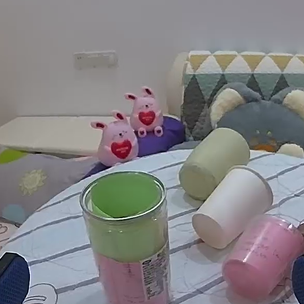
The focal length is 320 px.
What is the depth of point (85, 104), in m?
1.670
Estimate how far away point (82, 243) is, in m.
0.396
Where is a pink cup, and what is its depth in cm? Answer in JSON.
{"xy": [259, 255], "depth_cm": 28.0}
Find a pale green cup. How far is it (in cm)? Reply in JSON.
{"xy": [212, 160], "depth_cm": 45.1}
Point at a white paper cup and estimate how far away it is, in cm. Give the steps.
Pixel: (233, 206)
Opposite edges: (200, 238), (262, 176)
Apparent span = √((262 − 200)² + (238 − 176)²) = 88 px
Actual span ≈ 10.6 cm
Distance = focal length × actual span / apparent span = 320 × 10.6 / 88 = 38.5 cm
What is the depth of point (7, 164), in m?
1.296
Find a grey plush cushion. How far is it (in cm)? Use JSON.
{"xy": [269, 123], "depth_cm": 97.7}
